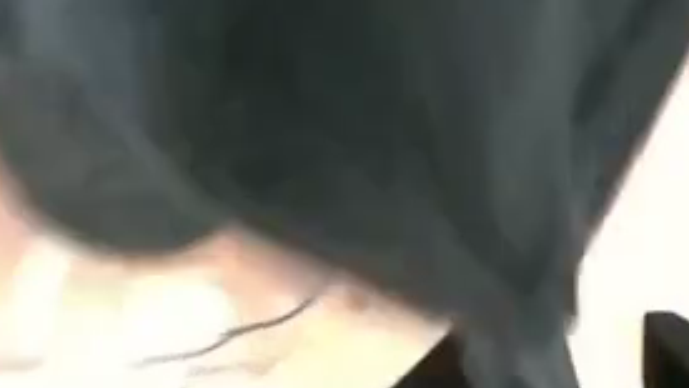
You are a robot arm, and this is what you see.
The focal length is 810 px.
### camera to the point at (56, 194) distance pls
approximately 45.5 cm

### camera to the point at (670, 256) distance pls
approximately 50.8 cm

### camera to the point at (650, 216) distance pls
approximately 52.1 cm

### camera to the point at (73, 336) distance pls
approximately 46.5 cm

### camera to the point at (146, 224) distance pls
approximately 47.0 cm

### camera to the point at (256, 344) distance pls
approximately 46.8 cm

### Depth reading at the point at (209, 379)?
approximately 45.8 cm

